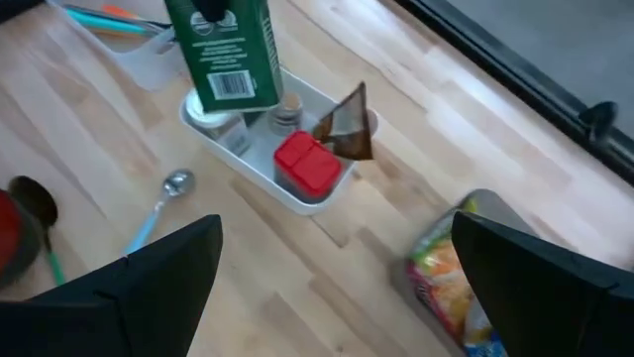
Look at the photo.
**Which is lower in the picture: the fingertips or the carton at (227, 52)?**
the fingertips

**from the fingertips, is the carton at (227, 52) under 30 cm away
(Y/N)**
Y

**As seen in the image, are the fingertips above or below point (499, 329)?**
above

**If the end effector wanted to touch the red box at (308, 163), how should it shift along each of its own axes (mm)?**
left 17, down 47 and forward 216

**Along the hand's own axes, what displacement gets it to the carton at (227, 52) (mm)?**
left 66, up 58 and forward 120

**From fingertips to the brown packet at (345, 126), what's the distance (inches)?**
10.5

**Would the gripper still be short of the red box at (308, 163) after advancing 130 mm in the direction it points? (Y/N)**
Y

